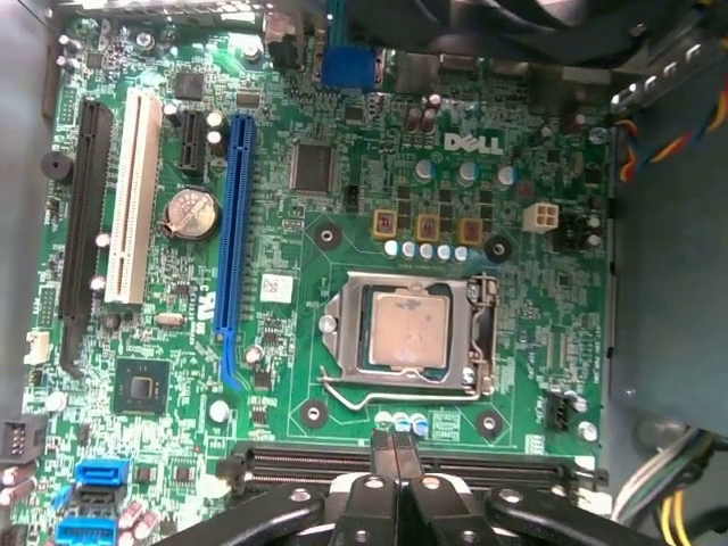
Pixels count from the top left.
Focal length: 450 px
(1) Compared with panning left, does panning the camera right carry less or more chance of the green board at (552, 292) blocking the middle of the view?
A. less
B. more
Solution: B
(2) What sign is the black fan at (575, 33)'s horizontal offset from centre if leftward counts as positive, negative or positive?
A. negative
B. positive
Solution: A
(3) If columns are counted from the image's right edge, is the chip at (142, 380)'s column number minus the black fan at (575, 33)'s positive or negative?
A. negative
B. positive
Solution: B
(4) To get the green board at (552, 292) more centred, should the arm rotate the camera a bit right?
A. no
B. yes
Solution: B
